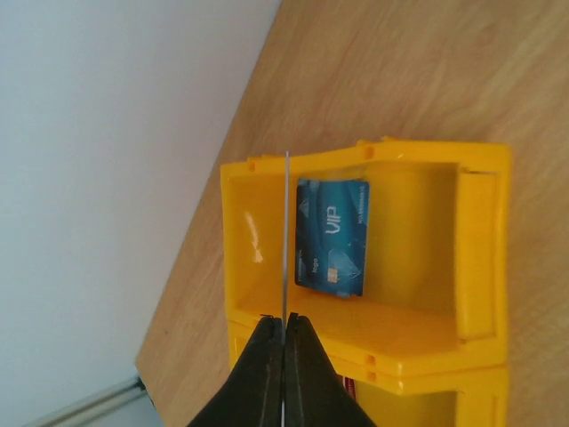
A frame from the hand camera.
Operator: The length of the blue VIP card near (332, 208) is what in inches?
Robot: approximately 3.4 inches
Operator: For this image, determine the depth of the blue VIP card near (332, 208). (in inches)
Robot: approximately 10.6 inches
